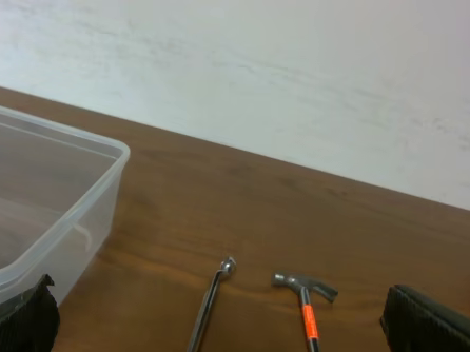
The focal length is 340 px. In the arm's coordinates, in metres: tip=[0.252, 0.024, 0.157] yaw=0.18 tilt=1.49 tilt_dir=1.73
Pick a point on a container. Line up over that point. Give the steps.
Container: pixel (1, 178)
Spot straight below the gripper: below the picture
Error right in the picture ≈ -0.200 m
Error up in the picture ≈ 0.239 m
Picture right, in the arm's axes = (cos(yaw), sin(yaw)) = (cos(0.18), sin(0.18)) = (0.984, 0.179)
Picture up, in the arm's axes = (-sin(yaw), cos(yaw)) = (-0.179, 0.984)
Move = error right · picture right + error up · picture up = -0.200 · (0.984, 0.179) + 0.239 · (-0.179, 0.984) = (-0.240, 0.199) m
Target = tip + move = (0.252, 0.024) + (-0.240, 0.199) = (0.012, 0.223) m
Distance to move = √((-0.240)² + 0.199²) = 0.312 m
Lined up already (within 0.02 m)? 0.312 ≥ 0.02, so no
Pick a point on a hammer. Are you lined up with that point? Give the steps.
Hammer: pixel (300, 284)
Spot straight below the gripper: below the picture
Error right in the picture ≈ 0.121 m
Error up in the picture ≈ 0.196 m
Picture right, in the arm's axes = (cos(yaw), sin(yaw)) = (cos(0.18), sin(0.18)) = (0.984, 0.179)
Picture up, in the arm's axes = (-sin(yaw), cos(yaw)) = (-0.179, 0.984)
Move = error right · picture right + error up · picture up = 0.121 · (0.984, 0.179) + 0.196 · (-0.179, 0.984) = (0.084, 0.215) m
Target = tip + move = (0.252, 0.024) + (0.084, 0.215) = (0.336, 0.239) m
Distance to move = √(0.084² + 0.215²) = 0.231 m
Lined up (within 0.02 m)? 0.231 ≥ 0.02, so no
